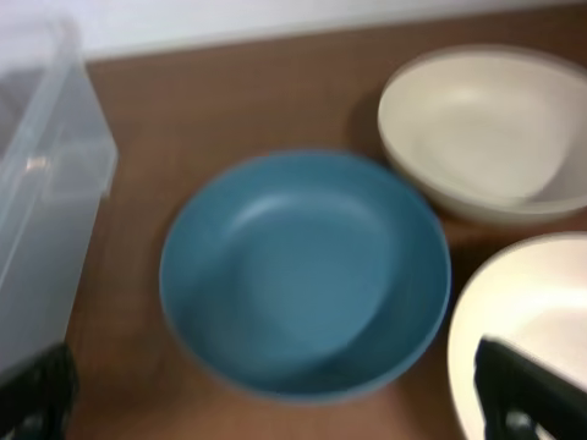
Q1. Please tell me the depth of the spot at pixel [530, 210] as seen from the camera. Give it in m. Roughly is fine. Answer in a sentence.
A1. It's about 0.30 m away.

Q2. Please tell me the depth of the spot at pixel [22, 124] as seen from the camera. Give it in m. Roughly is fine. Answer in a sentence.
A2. It's about 0.25 m away.

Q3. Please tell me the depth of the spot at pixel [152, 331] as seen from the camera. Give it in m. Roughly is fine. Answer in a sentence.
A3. It's about 0.30 m away.

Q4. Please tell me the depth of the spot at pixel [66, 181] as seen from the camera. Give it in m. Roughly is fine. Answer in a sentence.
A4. It's about 0.31 m away.

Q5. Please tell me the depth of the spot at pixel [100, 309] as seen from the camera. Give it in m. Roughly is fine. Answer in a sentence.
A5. It's about 0.31 m away.

